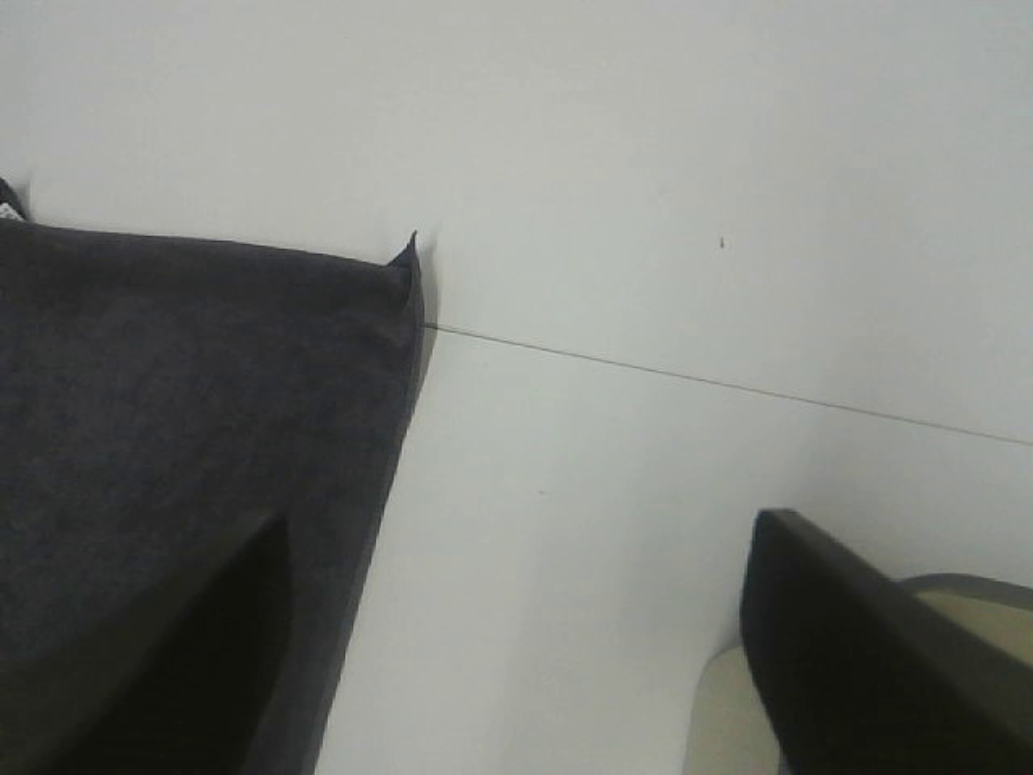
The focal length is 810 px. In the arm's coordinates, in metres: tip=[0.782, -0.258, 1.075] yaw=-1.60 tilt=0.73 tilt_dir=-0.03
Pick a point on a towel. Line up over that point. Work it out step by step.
Towel: pixel (179, 404)
Where the gripper would land: (505, 644)
Gap right in the picture ~ -0.183 m
Gap up in the picture ~ 0.129 m
Picture right, in the arm's axes = (cos(yaw), sin(yaw)) = (cos(-1.60), sin(-1.60)) = (-0.029, -1.000)
Picture up, in the arm's axes = (-sin(yaw), cos(yaw)) = (1.000, -0.029)
Move = gap right * picture right + gap up * picture up = -0.183 * (-0.029, -1.000) + 0.129 * (1.000, -0.029) = (0.134, 0.179) m
Goal = tip + move = (0.782, -0.258) + (0.134, 0.179) = (0.916, -0.079) m
Distance to move = sqrt(0.134**2 + 0.179**2) = 0.224 m
Lined up already (within 0.02 m)? 0.224 >= 0.02, so no
